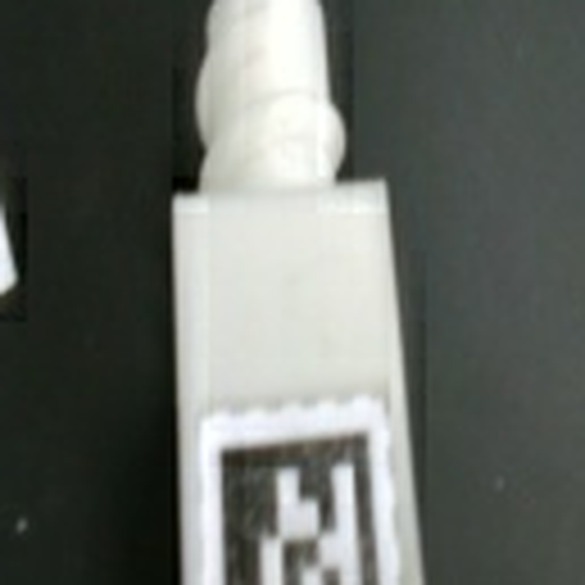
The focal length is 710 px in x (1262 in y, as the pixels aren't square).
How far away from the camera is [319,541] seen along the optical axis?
9.0 centimetres

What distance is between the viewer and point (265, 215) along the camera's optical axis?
101 millimetres

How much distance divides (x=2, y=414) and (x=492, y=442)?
84mm

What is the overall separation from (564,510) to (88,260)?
0.088 m

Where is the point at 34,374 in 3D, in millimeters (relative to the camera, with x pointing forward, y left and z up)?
(124, 44, -8)

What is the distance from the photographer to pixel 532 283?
0.134 m

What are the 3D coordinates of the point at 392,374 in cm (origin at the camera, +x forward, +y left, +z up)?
(9.6, -1.4, -0.6)

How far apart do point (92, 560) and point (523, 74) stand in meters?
0.097

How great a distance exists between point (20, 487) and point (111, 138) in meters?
0.039

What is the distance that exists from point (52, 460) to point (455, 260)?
7.5cm

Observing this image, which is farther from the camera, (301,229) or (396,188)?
(396,188)

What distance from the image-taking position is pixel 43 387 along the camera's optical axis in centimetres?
12.4

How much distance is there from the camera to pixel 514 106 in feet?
0.469

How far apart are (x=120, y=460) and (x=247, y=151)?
38 millimetres

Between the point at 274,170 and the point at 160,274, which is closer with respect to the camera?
the point at 274,170

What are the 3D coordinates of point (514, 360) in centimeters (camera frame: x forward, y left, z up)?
(13.0, -4.1, -0.7)

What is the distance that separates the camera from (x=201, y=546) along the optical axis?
9.0 centimetres

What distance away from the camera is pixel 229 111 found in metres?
0.112

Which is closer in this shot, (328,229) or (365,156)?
(328,229)

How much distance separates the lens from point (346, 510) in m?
0.091

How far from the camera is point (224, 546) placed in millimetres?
90
